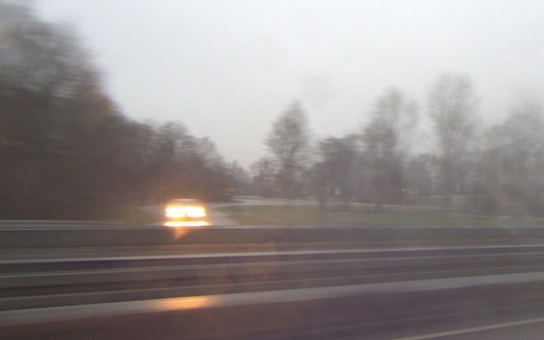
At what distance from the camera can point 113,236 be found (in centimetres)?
558

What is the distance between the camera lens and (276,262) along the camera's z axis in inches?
246

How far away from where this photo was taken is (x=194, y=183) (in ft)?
240

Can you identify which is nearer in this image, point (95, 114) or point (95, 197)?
point (95, 197)

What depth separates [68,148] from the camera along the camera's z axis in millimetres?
34820

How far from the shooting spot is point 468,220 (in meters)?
7.68

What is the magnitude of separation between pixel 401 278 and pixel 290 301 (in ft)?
5.26

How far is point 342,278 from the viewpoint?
6401mm

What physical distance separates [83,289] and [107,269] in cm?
47

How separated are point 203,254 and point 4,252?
2055mm

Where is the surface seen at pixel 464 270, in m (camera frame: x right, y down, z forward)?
(2.94, 1.46, 7.37)

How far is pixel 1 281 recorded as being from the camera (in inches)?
198

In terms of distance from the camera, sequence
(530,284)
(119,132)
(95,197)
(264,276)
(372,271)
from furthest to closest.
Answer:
(119,132) > (95,197) > (530,284) > (372,271) > (264,276)

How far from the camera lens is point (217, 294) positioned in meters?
5.84

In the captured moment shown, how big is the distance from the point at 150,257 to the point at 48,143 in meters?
36.6

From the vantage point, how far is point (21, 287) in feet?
16.8

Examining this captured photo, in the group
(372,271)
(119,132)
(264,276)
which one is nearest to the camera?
(264,276)

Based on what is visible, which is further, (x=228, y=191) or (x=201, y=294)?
(x=228, y=191)

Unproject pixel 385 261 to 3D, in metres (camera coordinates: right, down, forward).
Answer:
(1.55, 1.19, 6.73)

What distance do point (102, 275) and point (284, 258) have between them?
210 cm

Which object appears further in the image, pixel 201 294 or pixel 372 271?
pixel 372 271

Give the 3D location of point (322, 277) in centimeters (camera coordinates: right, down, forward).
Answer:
(63, 130, 630)

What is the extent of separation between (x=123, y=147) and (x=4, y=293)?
39.1m
